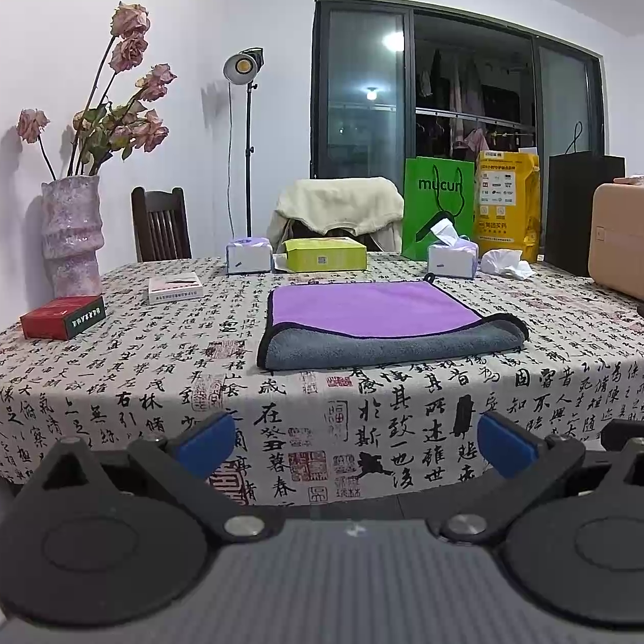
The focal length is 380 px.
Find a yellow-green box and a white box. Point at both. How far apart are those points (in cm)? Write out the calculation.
Yellow-green box: pixel (323, 253), depth ≈ 80.7 cm
White box: pixel (250, 253), depth ≈ 78.6 cm
Gap in the image plane ≈ 15.7 cm
Depth gap = 80.7 - 78.6 = 2.1 cm
Straight-line distance = √(gap in the image plane² + depth gap²) = √(15.7² + 2.1²) = 15.8 cm
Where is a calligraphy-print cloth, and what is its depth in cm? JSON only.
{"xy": [318, 435], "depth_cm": 33.3}
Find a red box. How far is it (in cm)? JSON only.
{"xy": [63, 318], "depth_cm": 40.4}
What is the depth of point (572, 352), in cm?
40.1
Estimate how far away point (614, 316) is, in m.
0.538
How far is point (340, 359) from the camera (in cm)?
36.8
